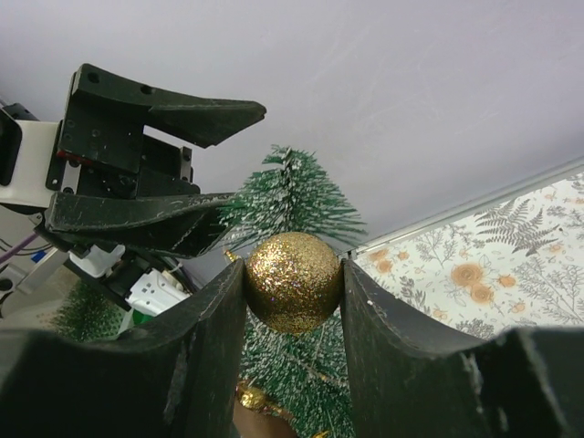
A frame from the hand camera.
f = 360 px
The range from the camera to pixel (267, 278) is 12.2 centimetres.
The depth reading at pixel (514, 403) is 2.9 centimetres.
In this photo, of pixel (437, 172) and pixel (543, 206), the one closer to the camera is pixel (543, 206).
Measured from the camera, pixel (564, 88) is 56.1 centimetres away.
